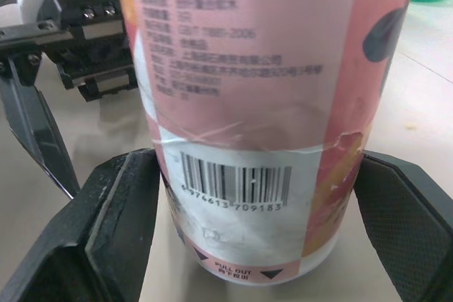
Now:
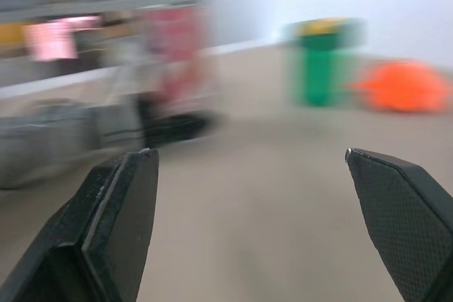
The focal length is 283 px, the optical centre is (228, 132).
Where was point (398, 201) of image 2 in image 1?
on the gripper
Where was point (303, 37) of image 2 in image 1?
out of view
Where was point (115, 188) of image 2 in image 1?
on the gripper
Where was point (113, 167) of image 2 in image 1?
on the gripper
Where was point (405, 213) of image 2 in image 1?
on the gripper
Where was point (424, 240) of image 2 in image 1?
on the gripper
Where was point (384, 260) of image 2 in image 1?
on the gripper
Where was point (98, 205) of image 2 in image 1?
on the gripper
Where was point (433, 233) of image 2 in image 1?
on the gripper
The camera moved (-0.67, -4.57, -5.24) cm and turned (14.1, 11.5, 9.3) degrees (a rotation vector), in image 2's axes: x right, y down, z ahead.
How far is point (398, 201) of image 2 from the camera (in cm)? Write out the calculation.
Match in image 1: it moves with the camera, so can't triangulate
Depth ~ 7.2 cm
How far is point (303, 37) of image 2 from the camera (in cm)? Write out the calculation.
Match in image 1: out of view, so can't triangulate
Depth ~ 36.6 cm
